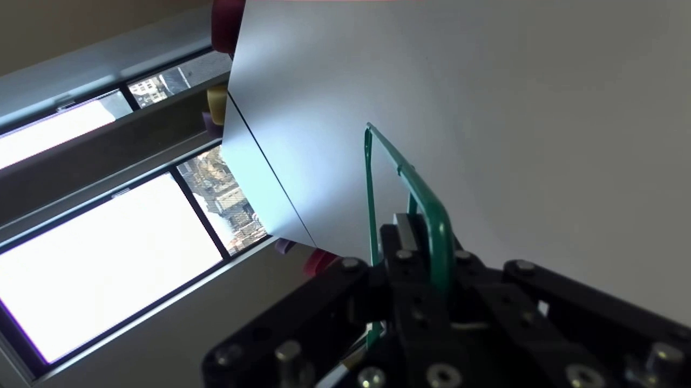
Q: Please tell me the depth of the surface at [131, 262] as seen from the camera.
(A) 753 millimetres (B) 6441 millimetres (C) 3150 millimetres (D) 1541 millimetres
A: C
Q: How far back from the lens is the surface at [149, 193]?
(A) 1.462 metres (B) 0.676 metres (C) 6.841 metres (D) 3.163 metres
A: D
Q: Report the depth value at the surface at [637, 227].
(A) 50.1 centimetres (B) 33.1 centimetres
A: B
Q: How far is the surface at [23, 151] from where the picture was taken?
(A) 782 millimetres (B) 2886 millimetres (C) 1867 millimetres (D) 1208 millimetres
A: B
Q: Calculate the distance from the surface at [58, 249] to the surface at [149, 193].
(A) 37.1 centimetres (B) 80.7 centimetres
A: B
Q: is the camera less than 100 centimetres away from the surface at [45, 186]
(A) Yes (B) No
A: B
